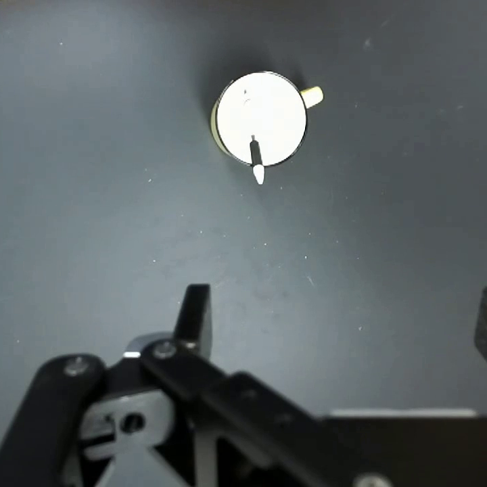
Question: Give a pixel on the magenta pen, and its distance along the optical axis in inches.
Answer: I don't see any magenta pen in this image.

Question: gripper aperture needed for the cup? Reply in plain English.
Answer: I'd estimate 3.7 inches.

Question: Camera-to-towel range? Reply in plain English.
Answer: I'd need a view that shows the towel, and this one doesn't.

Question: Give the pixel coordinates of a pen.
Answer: (256, 155)

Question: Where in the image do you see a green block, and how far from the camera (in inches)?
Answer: There isn't a green block in this view.

